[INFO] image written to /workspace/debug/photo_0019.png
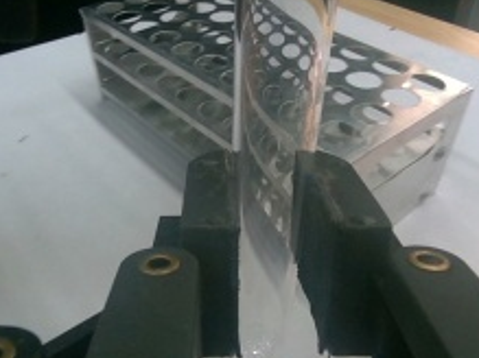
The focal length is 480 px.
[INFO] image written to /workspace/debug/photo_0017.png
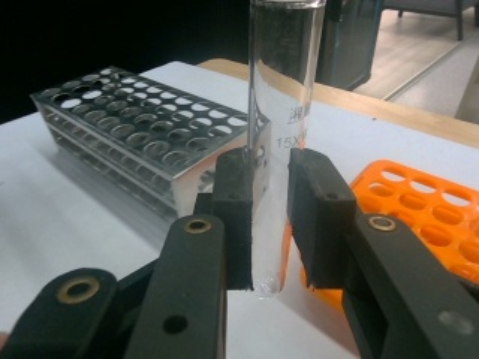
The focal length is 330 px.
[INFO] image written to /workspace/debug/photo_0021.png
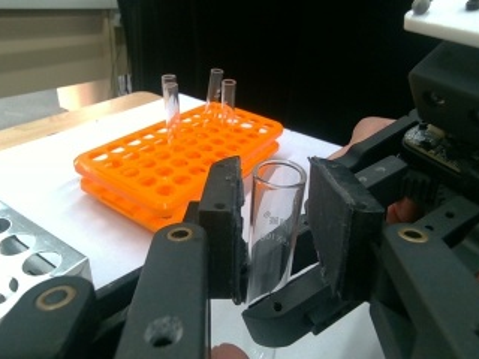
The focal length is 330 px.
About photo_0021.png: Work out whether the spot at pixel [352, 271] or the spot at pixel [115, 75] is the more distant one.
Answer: spot at pixel [115, 75]
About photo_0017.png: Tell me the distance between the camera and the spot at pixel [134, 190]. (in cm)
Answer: 29.8
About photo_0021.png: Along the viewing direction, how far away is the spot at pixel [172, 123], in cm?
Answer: 35.2
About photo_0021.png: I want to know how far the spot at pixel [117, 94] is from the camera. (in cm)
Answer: 181.3
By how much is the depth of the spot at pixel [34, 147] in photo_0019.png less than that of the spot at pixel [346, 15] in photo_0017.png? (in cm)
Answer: 116.0
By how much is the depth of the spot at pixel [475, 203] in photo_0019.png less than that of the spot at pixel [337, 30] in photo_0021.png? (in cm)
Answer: 72.5
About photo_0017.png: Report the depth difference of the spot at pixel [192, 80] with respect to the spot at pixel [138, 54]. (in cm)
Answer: -40.7
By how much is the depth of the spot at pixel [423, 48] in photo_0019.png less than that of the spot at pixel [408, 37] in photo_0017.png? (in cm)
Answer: 243.9
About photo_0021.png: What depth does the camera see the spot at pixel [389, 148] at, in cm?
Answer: 15.0
